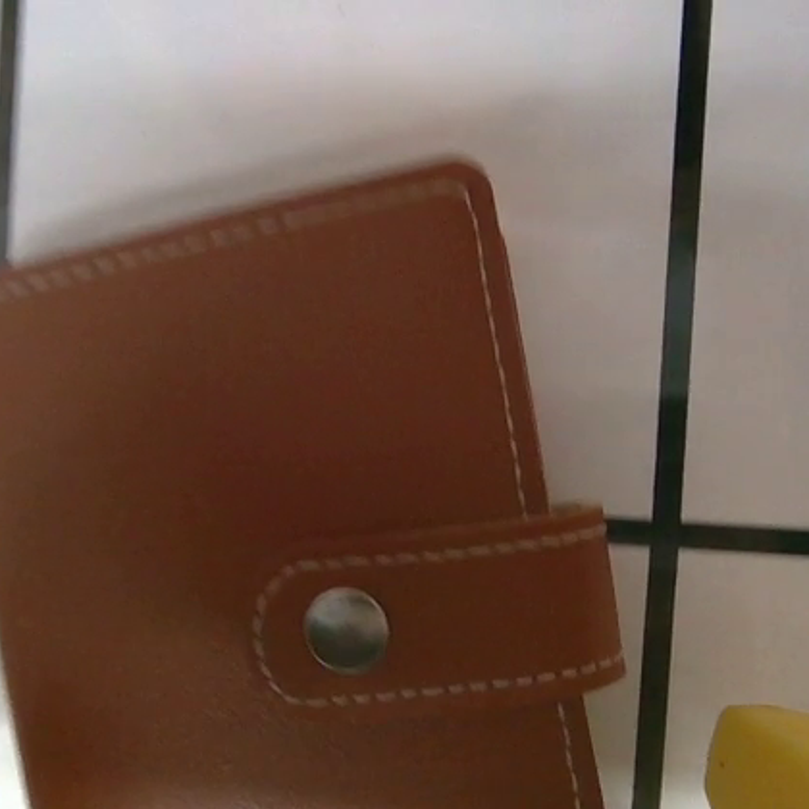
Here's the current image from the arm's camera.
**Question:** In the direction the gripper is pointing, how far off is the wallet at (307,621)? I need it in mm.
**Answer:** 6 millimetres

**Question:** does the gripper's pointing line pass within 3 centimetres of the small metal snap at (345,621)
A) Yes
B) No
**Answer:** A

